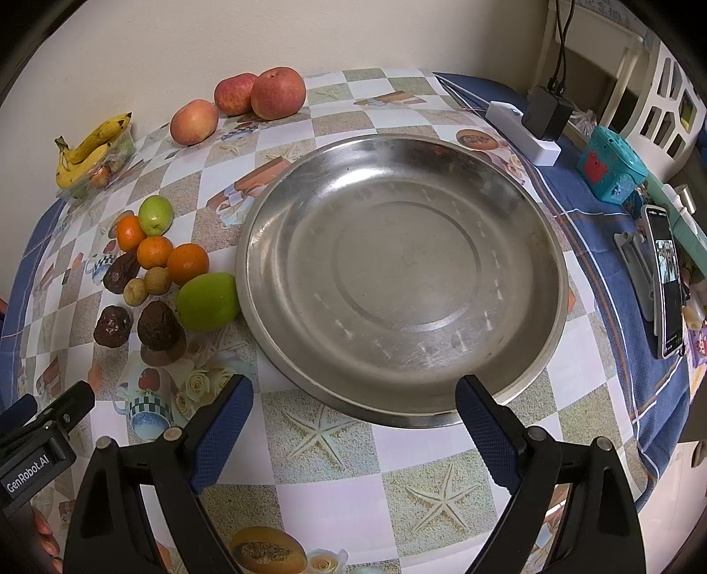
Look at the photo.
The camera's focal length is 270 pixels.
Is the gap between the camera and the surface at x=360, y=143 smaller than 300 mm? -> yes
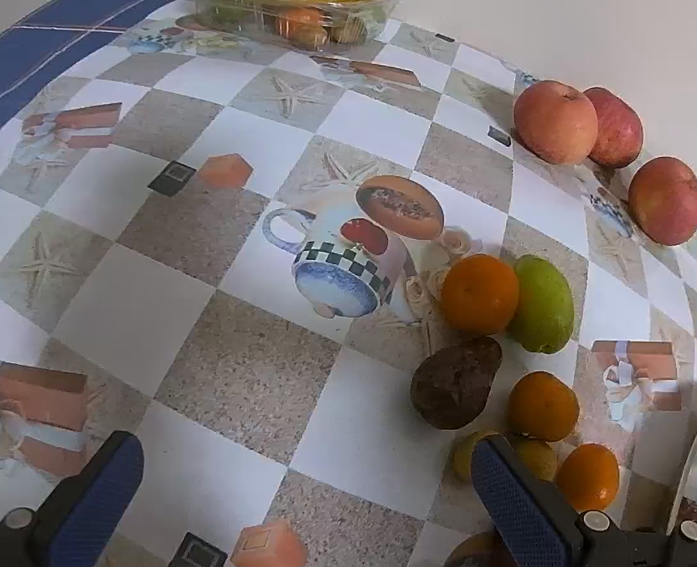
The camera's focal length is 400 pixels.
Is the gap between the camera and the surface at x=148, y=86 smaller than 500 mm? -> yes
